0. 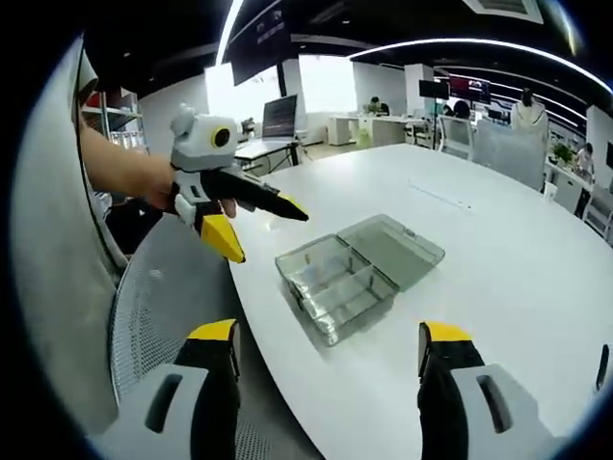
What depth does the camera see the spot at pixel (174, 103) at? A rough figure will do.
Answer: Roughly 114 in from the viewpoint.
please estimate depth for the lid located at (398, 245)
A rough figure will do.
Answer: Close to 14 in.
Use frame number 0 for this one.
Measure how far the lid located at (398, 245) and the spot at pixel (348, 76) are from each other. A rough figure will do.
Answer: My estimate is 216 in.
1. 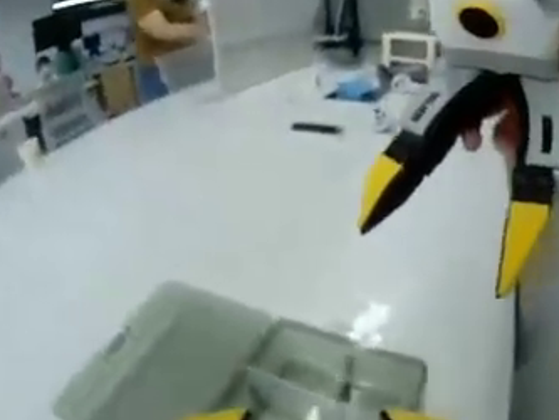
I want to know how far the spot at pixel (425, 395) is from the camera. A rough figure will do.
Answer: 9 in or so.
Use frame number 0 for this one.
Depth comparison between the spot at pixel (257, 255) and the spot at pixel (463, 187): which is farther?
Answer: Probably the spot at pixel (463, 187).
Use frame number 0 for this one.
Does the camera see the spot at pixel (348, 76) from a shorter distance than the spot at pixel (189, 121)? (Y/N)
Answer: N.
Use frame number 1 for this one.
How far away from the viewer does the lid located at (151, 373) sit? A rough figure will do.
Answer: The depth is 10 in.
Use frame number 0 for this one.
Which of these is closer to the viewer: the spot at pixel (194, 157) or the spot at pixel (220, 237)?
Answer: the spot at pixel (220, 237)
